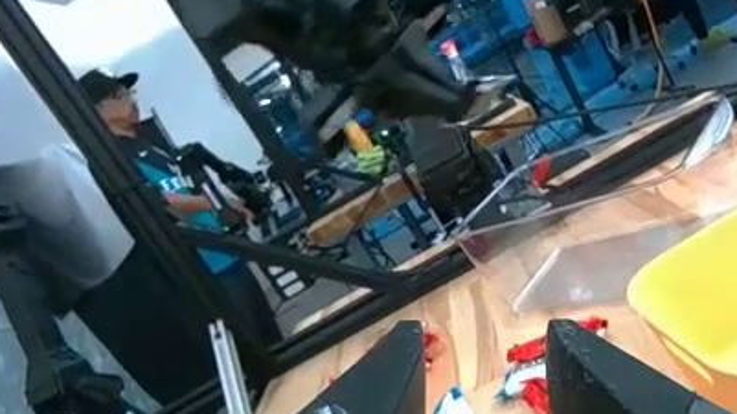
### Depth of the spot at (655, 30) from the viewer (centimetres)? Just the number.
363.4

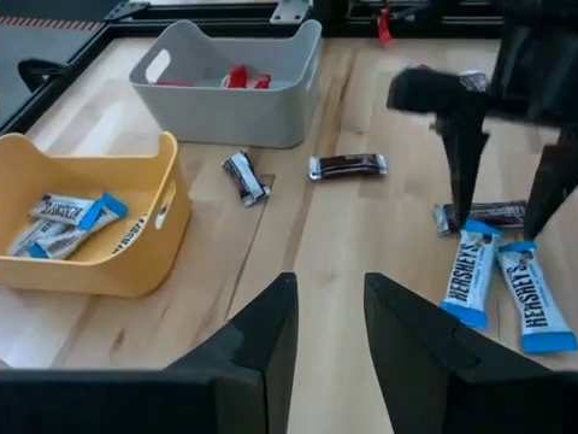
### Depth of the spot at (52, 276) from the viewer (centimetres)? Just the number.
30.8

